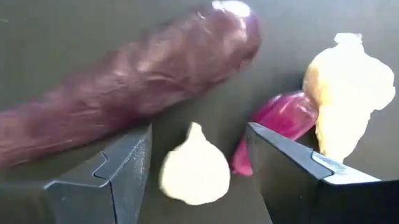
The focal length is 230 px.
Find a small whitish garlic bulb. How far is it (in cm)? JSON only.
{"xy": [194, 171], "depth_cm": 11.3}
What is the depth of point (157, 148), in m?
0.123
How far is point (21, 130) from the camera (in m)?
0.101
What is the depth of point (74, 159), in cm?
11.4
